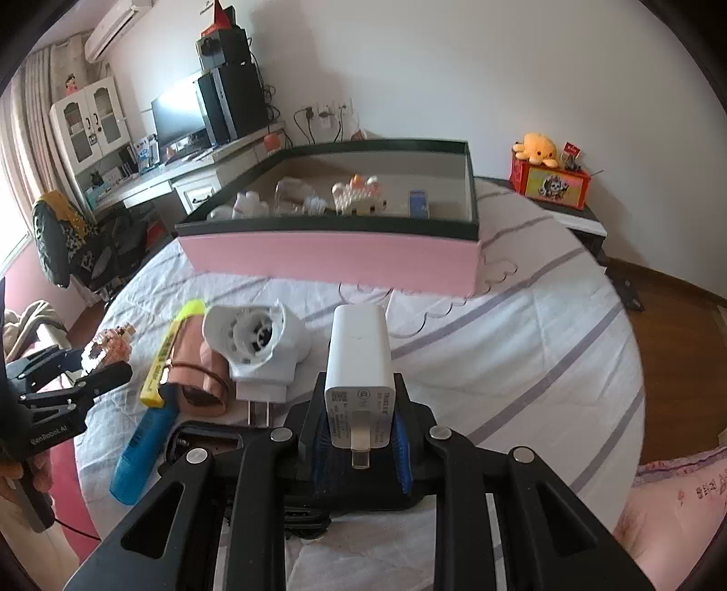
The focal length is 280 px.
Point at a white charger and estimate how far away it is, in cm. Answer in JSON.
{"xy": [359, 364], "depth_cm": 9.2}
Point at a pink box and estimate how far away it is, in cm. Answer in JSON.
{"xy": [336, 255], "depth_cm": 20.1}
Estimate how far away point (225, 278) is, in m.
0.25
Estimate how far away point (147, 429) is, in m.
0.13
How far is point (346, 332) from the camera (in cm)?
10.8
